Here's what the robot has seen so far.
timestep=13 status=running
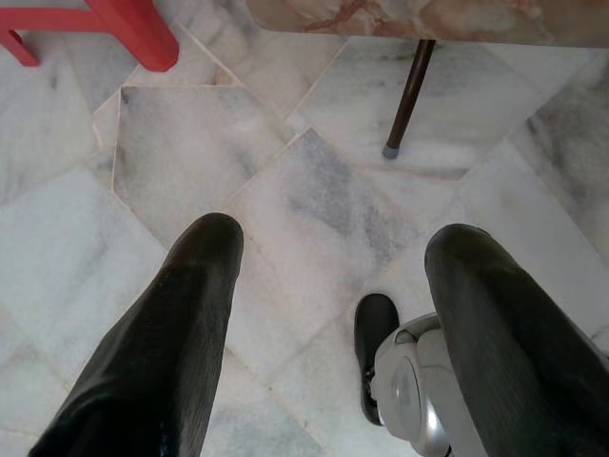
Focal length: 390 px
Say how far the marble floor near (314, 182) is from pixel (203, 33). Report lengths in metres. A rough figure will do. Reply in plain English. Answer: Best guess: 0.37 m.
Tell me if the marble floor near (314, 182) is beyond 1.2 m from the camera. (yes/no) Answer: No
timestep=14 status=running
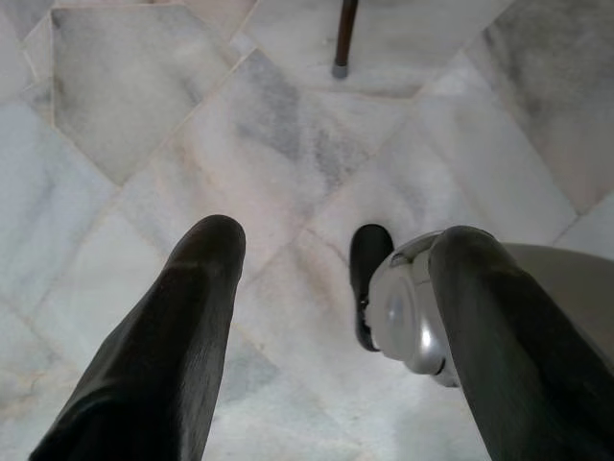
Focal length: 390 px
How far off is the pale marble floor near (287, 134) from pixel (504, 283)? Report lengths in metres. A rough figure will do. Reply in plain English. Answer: About 0.59 m apart.
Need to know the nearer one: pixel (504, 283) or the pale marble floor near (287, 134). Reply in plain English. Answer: Pixel (504, 283) is the nearer one.
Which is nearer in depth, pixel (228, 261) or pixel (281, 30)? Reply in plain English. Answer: Pixel (228, 261) is nearer.
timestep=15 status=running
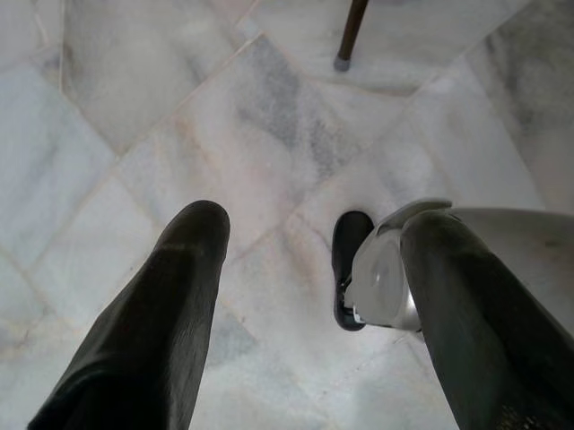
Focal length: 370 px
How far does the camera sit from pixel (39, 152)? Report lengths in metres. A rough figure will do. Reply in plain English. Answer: I'd estimate 0.67 m.
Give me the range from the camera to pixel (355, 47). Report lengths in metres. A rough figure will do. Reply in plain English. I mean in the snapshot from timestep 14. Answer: Looks like 0.63 m.
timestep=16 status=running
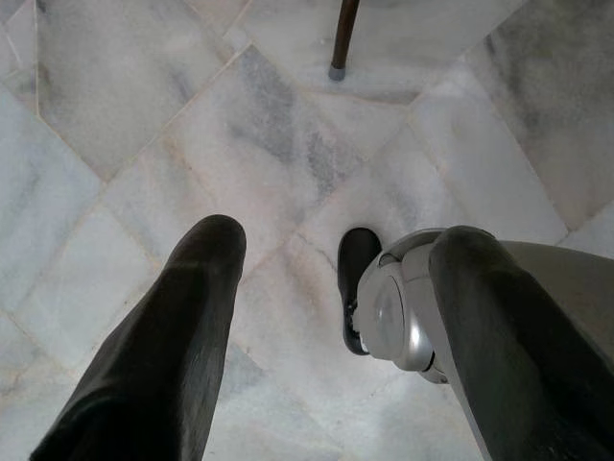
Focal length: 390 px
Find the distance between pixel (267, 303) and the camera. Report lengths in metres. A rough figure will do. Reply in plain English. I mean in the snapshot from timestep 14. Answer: Estimated at 0.64 m.
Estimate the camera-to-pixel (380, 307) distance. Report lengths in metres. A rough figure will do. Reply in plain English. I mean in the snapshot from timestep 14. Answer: 0.29 m.
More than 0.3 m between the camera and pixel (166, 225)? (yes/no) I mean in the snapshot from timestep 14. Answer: Yes
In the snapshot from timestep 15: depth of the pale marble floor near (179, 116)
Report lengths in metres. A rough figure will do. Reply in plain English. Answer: Looks like 0.64 m.
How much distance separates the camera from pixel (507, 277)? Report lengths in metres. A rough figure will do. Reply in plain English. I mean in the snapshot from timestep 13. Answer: 0.07 m or so.
